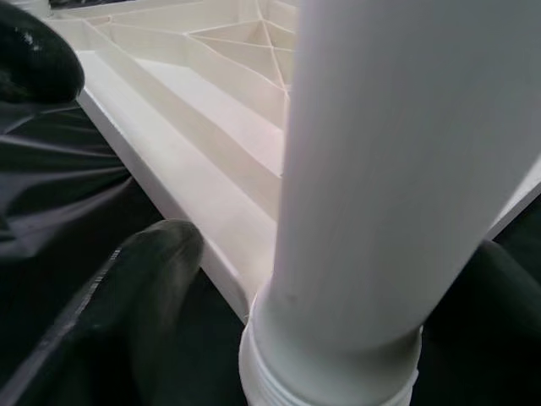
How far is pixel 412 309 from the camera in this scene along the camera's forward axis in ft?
0.202

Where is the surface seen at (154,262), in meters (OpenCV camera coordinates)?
(-0.023, 0.013, 0.068)

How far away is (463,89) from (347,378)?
57 mm

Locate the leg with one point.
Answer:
[398, 178]

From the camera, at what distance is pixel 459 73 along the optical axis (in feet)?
0.139

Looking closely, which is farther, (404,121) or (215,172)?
(215,172)

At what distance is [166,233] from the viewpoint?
0.079 meters

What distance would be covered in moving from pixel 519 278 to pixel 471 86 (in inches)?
1.57

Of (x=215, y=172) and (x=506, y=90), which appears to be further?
(x=215, y=172)

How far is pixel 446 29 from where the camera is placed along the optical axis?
1.59 inches

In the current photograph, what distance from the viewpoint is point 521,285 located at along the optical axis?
0.061 m

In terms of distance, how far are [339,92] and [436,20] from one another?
0.015m

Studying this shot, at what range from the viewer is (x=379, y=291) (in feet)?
0.188

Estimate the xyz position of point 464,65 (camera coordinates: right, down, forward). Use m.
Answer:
(0.024, -0.017, 0.042)

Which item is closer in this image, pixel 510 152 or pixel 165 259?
pixel 510 152

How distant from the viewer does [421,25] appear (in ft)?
0.134

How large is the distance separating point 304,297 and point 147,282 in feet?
0.097

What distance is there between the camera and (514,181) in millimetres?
54
